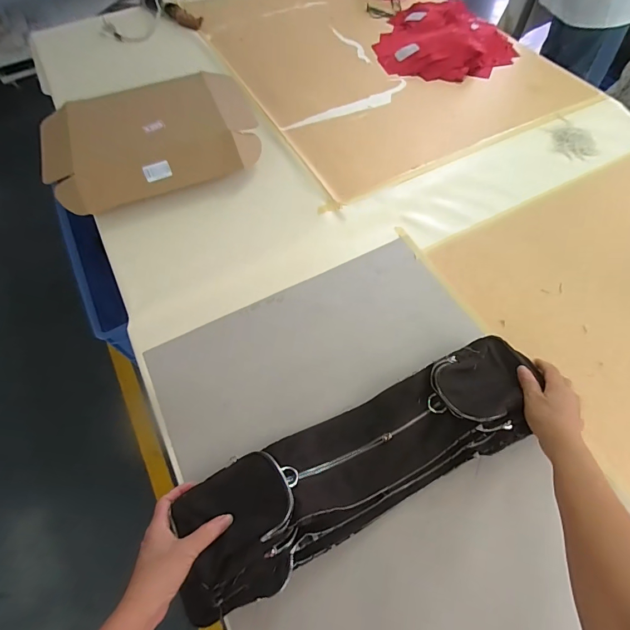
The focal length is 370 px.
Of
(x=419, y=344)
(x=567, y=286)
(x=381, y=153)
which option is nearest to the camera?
(x=419, y=344)

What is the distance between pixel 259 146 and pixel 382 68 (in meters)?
0.449

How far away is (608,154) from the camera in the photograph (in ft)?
2.711

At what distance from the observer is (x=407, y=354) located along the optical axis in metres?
0.586

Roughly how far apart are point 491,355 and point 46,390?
1.812m

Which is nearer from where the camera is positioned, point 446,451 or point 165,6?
point 446,451

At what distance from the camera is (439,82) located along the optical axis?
93.3 cm

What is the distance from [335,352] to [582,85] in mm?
945

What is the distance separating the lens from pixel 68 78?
3.332ft

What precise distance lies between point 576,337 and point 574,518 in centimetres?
36.7

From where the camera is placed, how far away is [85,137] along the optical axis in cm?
68.4

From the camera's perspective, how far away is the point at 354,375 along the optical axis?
0.579 m

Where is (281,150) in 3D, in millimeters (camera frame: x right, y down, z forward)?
(-71, -355, 799)

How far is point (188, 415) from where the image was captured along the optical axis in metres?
0.558

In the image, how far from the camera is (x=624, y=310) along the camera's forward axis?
63.9cm

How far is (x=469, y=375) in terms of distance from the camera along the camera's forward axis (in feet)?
1.754

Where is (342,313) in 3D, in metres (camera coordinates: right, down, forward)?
(0.046, -0.002, 0.624)

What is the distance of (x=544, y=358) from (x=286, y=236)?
50.7 cm

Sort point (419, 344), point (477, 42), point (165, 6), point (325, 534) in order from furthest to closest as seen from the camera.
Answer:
point (165, 6) → point (477, 42) → point (419, 344) → point (325, 534)

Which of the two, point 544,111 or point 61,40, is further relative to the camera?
point 61,40

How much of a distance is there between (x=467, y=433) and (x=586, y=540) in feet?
0.565

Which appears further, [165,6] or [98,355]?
[98,355]

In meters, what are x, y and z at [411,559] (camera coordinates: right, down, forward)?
(0.129, 0.325, 0.493)
